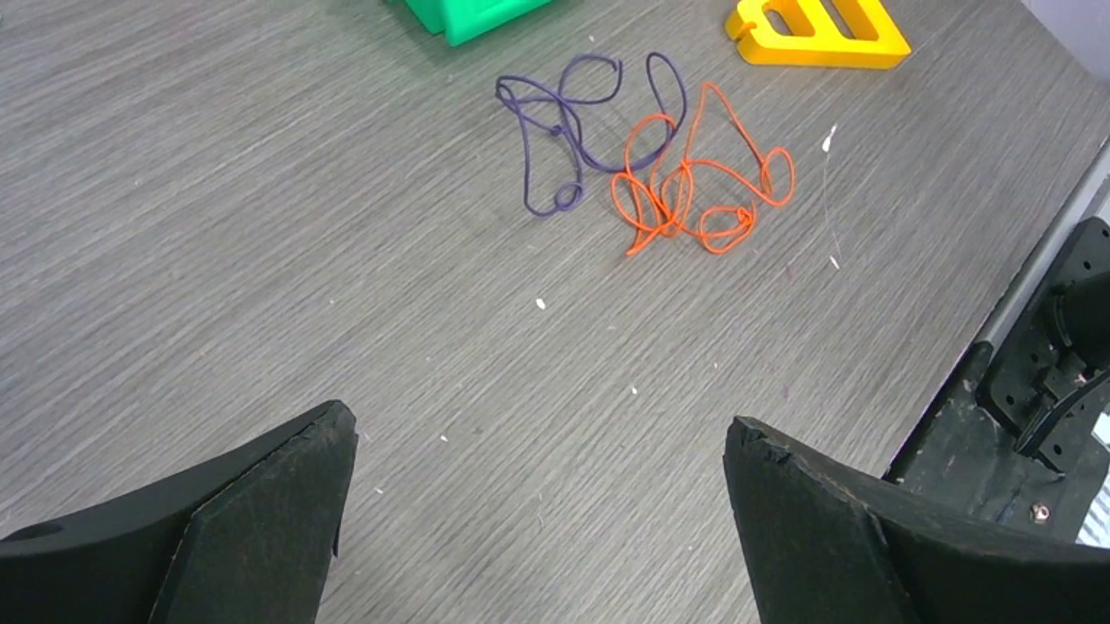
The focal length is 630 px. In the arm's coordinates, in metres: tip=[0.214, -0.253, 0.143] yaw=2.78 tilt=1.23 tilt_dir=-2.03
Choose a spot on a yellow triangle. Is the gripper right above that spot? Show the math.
Yellow triangle: at (819, 47)
Going straight down, the gripper lands at: (458, 493)
Gap right in the picture ≈ 0.214 m
Gap up in the picture ≈ 0.284 m
Picture right, in the arm's axes = (cos(yaw), sin(yaw)) = (cos(2.78), sin(2.78)) = (-0.935, 0.354)
Picture up, in the arm's axes = (-sin(yaw), cos(yaw)) = (-0.354, -0.935)
Move = gap right · picture right + gap up · picture up = 0.214 · (-0.935, 0.354) + 0.284 · (-0.354, -0.935) = (-0.301, -0.190) m
New position = tip + move = (0.214, -0.253) + (-0.301, -0.190) = (-0.087, -0.443) m
Length of the move = √((-0.301)² + (-0.190)²) = 0.356 m
Lined up (within 0.02 m)? 0.356 ≥ 0.02, so no
